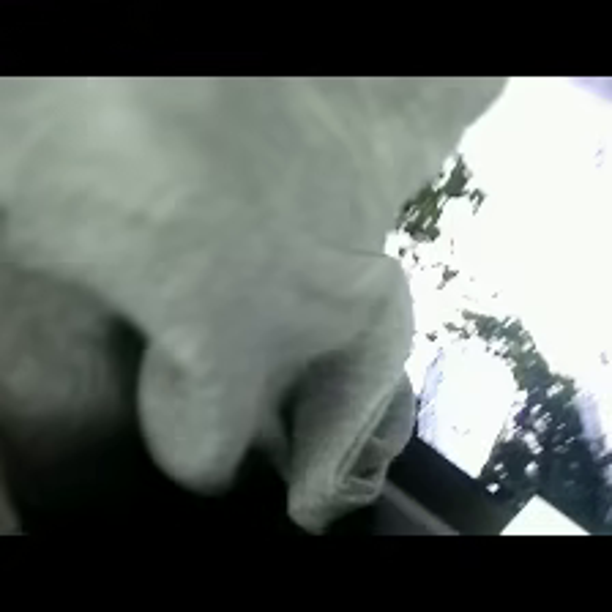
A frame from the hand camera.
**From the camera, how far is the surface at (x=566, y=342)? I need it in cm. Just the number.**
47.7

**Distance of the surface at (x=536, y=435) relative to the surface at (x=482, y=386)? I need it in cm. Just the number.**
5.6

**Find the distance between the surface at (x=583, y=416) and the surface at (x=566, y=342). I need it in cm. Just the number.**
5.7

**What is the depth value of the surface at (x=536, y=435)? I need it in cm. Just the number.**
47.8

